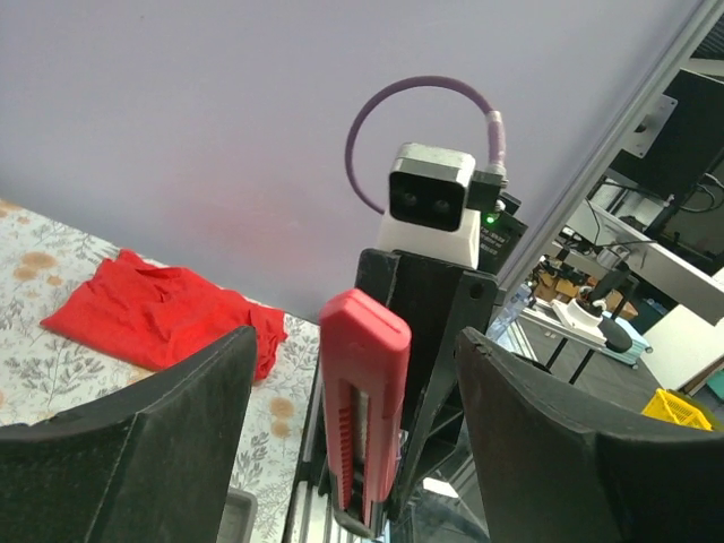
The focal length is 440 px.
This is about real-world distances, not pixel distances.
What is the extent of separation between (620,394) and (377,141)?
3182mm

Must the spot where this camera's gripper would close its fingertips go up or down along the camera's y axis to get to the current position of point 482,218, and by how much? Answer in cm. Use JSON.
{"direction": "up", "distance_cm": 5.8}

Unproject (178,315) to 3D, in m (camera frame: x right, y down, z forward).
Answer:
(-0.291, 0.059, 0.684)

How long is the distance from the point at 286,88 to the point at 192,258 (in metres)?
0.38

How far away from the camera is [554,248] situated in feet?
3.35

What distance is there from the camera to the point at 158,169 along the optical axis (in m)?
0.79

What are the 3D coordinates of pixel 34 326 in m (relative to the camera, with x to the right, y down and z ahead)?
(-0.447, 0.066, 0.589)

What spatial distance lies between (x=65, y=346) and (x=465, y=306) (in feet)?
1.91

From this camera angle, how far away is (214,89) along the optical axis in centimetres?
73.0

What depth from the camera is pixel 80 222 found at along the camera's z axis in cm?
83.5

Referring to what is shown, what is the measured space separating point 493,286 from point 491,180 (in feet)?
0.18

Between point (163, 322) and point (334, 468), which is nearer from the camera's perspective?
point (334, 468)

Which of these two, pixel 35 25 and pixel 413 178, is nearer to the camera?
pixel 413 178

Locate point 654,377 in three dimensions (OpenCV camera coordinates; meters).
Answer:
(2.485, 0.858, 3.732)

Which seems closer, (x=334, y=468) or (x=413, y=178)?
(x=334, y=468)

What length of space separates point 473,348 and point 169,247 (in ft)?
2.80

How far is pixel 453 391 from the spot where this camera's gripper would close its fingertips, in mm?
93

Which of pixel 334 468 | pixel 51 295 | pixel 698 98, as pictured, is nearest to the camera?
pixel 334 468

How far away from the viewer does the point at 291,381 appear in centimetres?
71.9

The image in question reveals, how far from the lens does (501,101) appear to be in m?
0.74

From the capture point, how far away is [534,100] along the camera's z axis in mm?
737

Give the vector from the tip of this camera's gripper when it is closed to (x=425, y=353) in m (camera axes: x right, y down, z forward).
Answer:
(0.037, 0.023, 0.092)

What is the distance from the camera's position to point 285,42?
27.39 inches

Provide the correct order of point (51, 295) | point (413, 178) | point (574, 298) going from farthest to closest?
1. point (574, 298)
2. point (51, 295)
3. point (413, 178)

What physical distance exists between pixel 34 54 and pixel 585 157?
3.114ft

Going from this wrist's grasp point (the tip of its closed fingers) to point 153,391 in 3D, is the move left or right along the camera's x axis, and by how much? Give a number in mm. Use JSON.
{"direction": "left", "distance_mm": 38}

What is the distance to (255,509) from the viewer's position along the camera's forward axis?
494 mm
